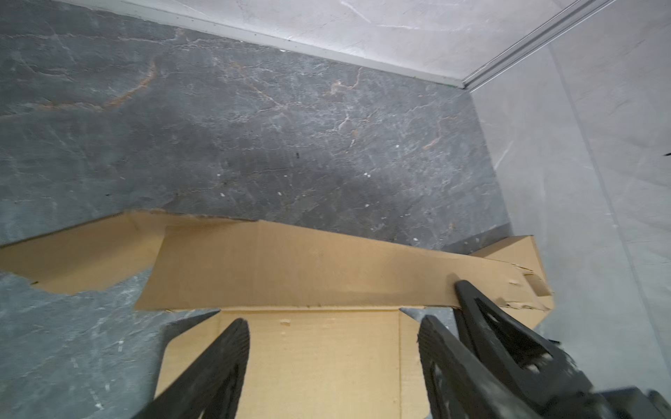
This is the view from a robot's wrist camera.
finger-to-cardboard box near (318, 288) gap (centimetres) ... 4
